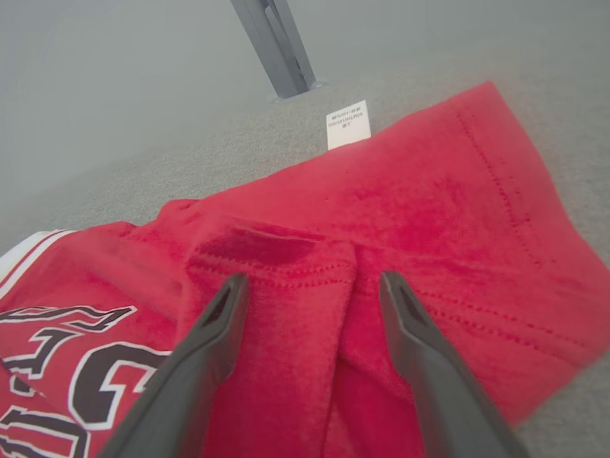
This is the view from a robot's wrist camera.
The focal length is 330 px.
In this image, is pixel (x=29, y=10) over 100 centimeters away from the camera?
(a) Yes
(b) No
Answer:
(b)
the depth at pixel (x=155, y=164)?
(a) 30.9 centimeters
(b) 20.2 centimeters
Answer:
(a)
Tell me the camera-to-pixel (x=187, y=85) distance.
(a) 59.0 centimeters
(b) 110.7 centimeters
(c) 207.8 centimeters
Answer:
(a)
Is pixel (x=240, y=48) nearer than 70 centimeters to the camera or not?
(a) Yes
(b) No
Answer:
(a)
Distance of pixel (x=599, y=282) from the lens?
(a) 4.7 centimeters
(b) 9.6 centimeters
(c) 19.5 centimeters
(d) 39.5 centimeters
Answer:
(b)
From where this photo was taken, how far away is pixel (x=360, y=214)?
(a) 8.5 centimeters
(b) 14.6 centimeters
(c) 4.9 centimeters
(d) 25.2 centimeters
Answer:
(b)
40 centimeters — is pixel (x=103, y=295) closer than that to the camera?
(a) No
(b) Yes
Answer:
(b)
